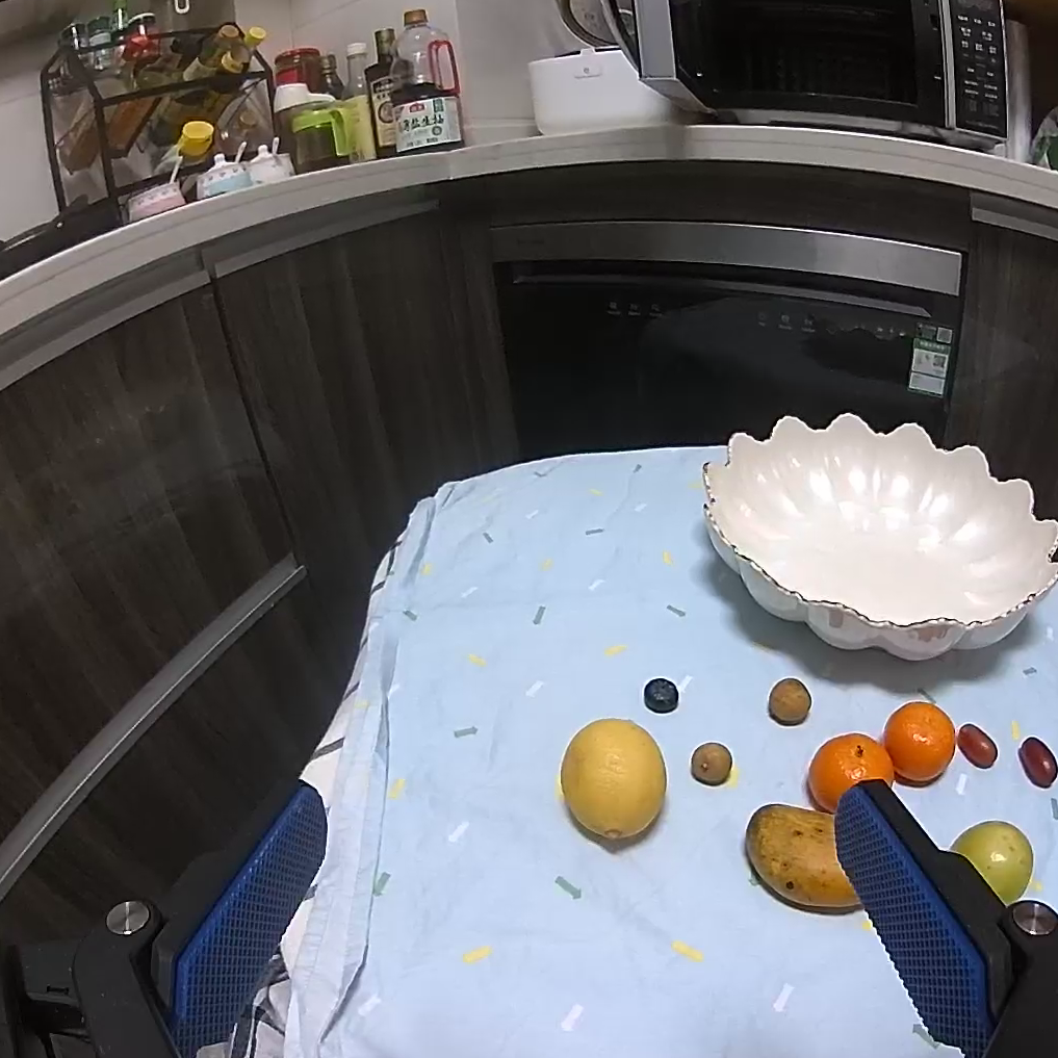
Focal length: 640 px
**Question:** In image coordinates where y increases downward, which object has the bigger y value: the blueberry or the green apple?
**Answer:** the green apple

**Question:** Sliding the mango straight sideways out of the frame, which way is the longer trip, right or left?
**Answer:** left

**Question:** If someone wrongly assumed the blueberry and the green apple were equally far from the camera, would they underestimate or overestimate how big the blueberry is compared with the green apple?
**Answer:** underestimate

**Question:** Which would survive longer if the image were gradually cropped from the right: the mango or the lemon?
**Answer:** the lemon

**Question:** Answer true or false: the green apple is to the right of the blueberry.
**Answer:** true

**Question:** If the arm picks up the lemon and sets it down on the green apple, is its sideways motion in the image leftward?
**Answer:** no

